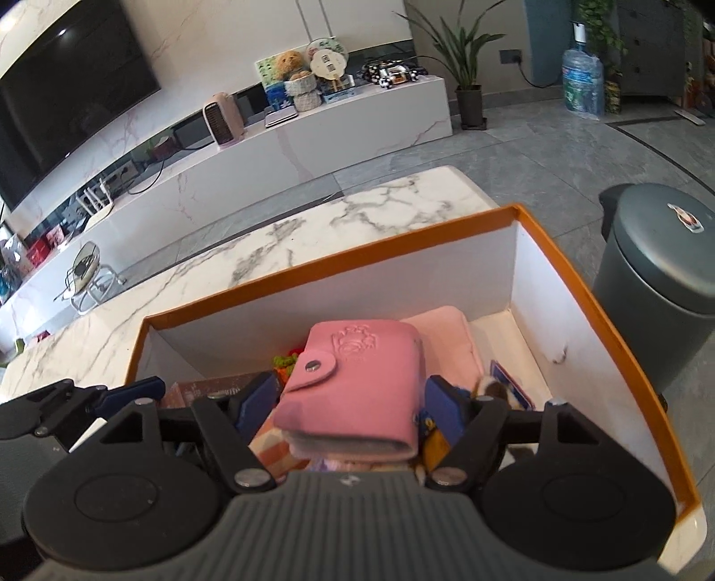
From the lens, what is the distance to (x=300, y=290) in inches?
8.92

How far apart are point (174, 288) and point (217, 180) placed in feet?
3.476

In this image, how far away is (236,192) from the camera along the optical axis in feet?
4.557

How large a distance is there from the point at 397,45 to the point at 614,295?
155.5 centimetres

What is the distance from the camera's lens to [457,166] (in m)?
1.241

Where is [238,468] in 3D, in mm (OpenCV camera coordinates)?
(-23, 34, 58)

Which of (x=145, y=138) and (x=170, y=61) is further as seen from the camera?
(x=145, y=138)

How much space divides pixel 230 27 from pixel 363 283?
1564 millimetres

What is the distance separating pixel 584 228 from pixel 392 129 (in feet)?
3.030

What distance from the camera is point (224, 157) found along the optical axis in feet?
4.137

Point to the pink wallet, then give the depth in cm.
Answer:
(358, 380), 18.4 cm

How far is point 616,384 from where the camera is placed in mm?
127

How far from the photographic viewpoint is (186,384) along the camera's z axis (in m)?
0.182

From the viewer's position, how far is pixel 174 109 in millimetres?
1245

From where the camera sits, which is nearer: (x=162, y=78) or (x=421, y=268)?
(x=421, y=268)

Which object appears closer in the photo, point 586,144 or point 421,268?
point 421,268

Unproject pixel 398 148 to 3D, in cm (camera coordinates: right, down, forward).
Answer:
(21.2, -70.3, 143.0)

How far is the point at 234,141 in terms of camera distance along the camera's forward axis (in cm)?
125.4
